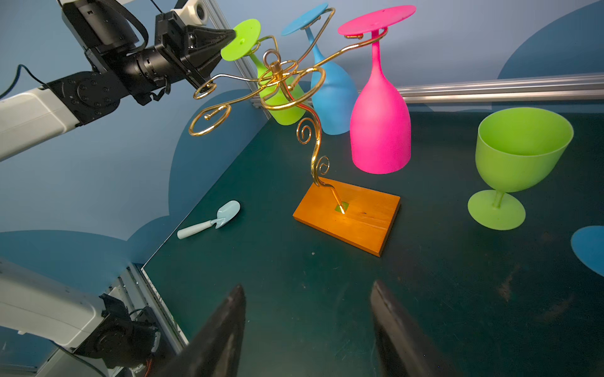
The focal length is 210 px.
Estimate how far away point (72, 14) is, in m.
0.276
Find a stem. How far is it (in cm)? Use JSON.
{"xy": [498, 200], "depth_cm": 35.1}
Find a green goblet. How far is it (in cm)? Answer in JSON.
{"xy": [525, 136], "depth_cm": 28.9}
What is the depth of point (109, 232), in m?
0.638
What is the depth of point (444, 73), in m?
0.507
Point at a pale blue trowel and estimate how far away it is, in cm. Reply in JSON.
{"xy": [227, 211], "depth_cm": 63.4}
